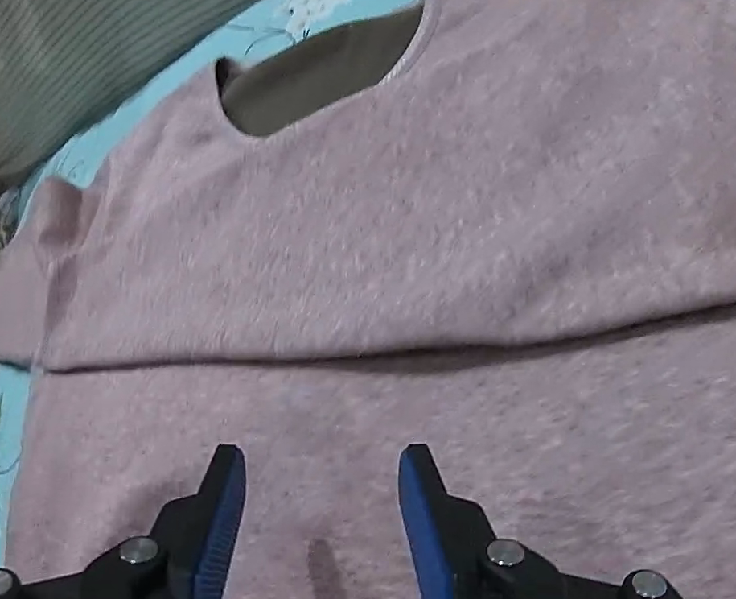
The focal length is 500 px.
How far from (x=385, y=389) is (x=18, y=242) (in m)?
0.485

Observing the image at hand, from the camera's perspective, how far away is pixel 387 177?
0.213 m

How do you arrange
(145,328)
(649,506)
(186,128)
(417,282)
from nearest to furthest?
(649,506)
(417,282)
(145,328)
(186,128)

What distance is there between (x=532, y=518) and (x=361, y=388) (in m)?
0.076

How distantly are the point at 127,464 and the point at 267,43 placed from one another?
30.1cm

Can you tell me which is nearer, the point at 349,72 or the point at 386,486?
the point at 386,486

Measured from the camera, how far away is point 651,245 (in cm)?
13.8

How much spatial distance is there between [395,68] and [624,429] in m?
0.204

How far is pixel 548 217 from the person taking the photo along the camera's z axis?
0.167 meters

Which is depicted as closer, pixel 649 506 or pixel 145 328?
pixel 649 506

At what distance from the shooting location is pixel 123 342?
0.813ft

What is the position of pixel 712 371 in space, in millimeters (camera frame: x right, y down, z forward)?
(102, 19, 119)

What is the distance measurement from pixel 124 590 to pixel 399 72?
0.815 feet

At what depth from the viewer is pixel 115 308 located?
0.869 feet

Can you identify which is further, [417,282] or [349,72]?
[349,72]

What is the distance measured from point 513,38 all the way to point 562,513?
0.669 ft

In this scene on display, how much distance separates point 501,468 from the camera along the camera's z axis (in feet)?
0.464

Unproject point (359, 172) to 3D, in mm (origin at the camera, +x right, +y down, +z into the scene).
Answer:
(-3, -58, 222)

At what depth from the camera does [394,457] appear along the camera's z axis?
0.159 meters

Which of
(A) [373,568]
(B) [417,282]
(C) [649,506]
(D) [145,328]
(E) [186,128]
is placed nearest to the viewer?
(C) [649,506]

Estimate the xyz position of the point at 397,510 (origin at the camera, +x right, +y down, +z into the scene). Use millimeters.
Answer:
(10, 67, 150)

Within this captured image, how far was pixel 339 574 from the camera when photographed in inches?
5.65

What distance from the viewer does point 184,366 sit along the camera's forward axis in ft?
0.728
